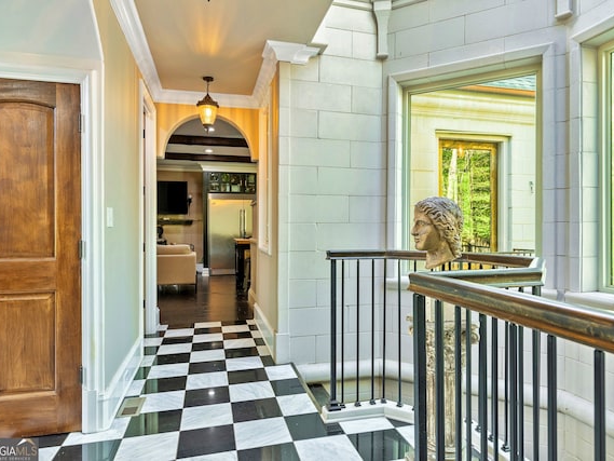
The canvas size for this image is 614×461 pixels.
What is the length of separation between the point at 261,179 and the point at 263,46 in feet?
5.36

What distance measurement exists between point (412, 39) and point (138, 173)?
8.50ft

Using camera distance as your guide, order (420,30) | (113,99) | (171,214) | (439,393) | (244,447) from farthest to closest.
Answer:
(171,214), (420,30), (113,99), (244,447), (439,393)

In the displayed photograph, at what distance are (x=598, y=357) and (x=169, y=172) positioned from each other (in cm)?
1020

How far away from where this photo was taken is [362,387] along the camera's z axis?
325 centimetres

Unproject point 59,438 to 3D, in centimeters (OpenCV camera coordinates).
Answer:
(-133, 112, 205)

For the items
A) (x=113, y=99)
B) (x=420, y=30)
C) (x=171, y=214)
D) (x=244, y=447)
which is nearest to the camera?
(x=244, y=447)

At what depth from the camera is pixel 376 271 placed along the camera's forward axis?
3269 millimetres

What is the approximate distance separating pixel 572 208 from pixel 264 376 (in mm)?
2525

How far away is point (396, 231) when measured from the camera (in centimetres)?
321

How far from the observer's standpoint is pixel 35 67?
2017mm

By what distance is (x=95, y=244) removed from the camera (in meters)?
2.12

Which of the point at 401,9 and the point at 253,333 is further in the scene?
the point at 253,333

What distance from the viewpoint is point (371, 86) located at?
325cm

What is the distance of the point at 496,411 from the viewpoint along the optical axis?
1.25m

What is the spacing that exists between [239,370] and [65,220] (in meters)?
1.66

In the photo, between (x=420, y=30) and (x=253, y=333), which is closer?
(x=420, y=30)

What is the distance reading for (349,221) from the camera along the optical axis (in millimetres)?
3233

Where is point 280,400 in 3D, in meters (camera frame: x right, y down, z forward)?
(-0.18, 1.14, 2.51)

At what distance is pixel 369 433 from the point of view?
84.9 inches

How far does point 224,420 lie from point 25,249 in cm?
148

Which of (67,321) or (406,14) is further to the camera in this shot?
(406,14)

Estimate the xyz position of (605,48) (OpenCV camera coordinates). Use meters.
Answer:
(2.00, -1.22, 2.45)
